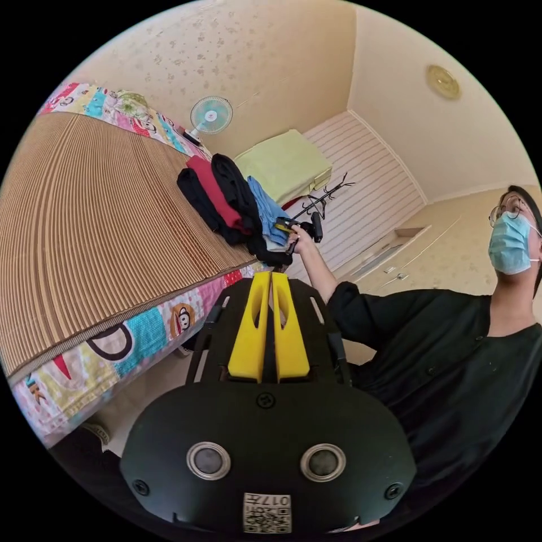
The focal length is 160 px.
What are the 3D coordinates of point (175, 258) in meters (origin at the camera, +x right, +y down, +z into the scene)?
(-0.238, -0.047, 0.347)

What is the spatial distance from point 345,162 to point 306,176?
3.105 feet

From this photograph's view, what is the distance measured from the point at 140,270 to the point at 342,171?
9.674ft

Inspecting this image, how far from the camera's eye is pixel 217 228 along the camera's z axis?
0.577 metres

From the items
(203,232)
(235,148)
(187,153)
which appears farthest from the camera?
(235,148)

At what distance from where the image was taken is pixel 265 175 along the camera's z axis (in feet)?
6.315

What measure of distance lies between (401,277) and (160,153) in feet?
5.757

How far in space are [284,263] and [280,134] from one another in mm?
2380

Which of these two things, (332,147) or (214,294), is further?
(332,147)

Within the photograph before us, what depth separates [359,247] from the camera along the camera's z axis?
7.944 feet

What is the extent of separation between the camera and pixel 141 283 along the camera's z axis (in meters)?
0.237

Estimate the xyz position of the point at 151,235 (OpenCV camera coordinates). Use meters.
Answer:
(-0.291, -0.100, 0.310)

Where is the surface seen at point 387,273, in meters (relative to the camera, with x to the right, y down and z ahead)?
(1.079, -0.037, 1.283)

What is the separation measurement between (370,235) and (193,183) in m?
2.676

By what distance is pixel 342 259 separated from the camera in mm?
2543

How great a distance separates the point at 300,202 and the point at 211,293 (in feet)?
7.594

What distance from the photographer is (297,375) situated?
61mm

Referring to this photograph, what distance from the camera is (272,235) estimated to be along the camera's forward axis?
71.6cm

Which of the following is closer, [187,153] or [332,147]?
[187,153]

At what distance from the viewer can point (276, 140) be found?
1874 mm

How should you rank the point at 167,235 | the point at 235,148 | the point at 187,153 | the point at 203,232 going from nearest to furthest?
the point at 167,235, the point at 203,232, the point at 187,153, the point at 235,148

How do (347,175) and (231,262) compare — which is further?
(347,175)

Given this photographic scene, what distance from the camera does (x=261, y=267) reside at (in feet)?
2.455
